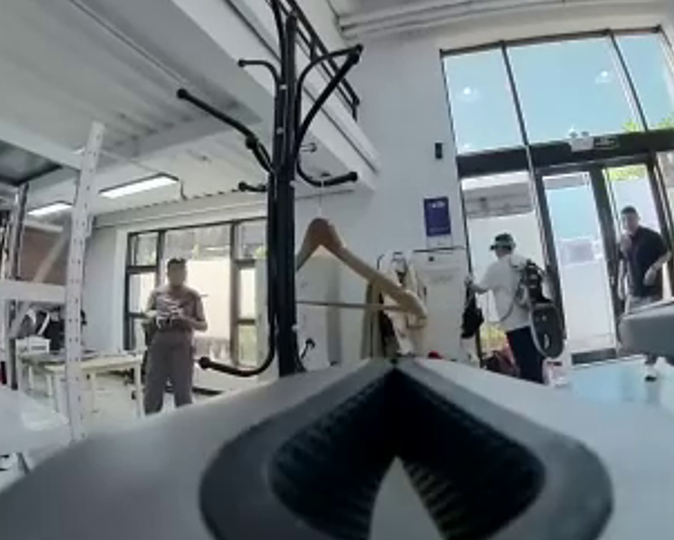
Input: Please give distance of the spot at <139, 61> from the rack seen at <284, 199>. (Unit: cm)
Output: 201 cm
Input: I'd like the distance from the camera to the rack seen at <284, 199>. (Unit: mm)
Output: 558 mm
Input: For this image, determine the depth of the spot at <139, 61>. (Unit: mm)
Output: 1727 mm
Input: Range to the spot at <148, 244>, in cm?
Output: 505 cm
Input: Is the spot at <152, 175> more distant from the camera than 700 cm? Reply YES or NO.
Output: NO
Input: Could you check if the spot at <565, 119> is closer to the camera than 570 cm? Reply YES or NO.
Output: YES
